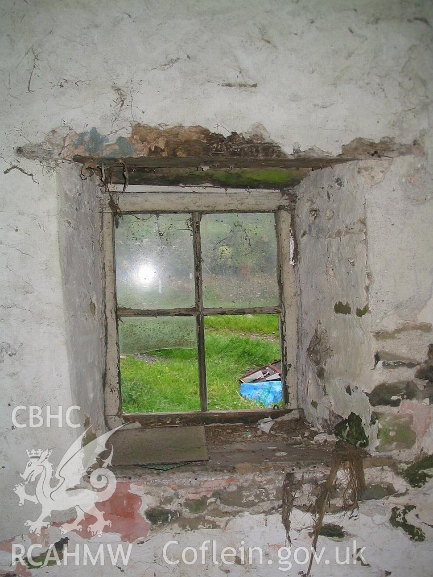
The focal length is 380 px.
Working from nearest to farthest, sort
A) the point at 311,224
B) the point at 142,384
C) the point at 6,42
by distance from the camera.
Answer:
the point at 6,42
the point at 311,224
the point at 142,384

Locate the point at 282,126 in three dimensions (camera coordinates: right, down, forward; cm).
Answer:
(21, -53, 124)

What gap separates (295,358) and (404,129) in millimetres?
984

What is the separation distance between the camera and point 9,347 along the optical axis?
1185 mm

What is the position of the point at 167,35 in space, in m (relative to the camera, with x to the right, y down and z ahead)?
(-0.15, -0.80, 1.20)

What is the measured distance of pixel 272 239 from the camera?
1.73 meters

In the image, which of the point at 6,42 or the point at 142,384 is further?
the point at 142,384

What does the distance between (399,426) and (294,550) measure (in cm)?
56

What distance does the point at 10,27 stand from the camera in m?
1.17

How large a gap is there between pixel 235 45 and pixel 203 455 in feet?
4.50

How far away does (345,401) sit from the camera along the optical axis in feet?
4.58

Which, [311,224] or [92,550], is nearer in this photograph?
[92,550]

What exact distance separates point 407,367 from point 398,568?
0.71m

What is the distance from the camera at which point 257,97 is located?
1235 mm

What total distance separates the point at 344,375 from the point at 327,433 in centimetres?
27

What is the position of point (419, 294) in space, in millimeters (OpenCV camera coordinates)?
(669, 20, 1264)

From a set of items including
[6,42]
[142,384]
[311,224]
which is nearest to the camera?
[6,42]

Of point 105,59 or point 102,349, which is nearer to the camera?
point 105,59

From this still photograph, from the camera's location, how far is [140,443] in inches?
57.6

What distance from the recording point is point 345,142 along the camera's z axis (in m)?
1.25

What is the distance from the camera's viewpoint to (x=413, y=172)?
1.26 meters

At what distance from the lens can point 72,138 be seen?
120cm

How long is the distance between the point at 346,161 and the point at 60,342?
3.61ft
